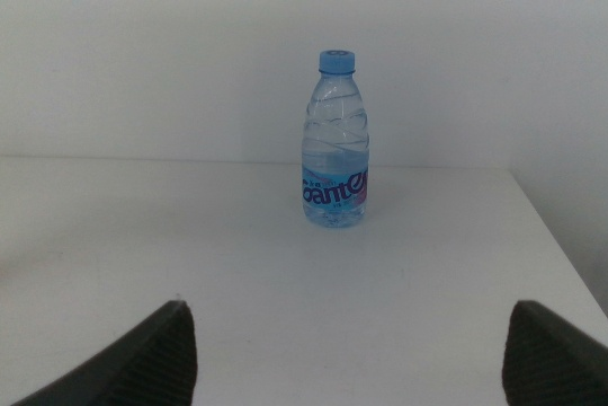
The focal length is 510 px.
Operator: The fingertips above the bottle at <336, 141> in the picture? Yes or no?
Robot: No.
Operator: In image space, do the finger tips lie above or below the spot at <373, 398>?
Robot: Above.
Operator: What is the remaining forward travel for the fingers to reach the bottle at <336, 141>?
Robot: 36.7 cm.
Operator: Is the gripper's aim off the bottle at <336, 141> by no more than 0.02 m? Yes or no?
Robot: No.
